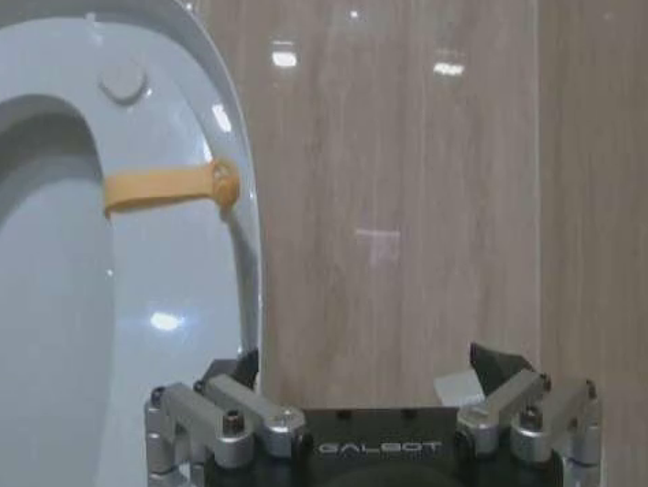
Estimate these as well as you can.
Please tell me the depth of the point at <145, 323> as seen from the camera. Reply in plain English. The camera is separated from the point at <145, 323> by 0.271 m.
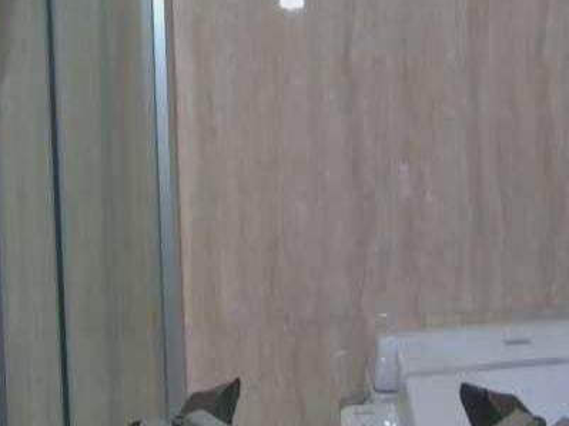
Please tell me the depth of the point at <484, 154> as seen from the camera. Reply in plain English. The camera is separated from the point at <484, 154> by 0.935 m.
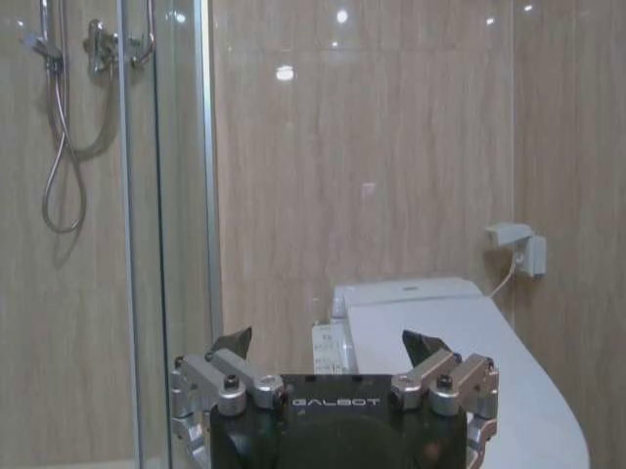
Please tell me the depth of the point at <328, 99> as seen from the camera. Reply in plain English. The camera is separated from the point at <328, 99> by 1.113 m.
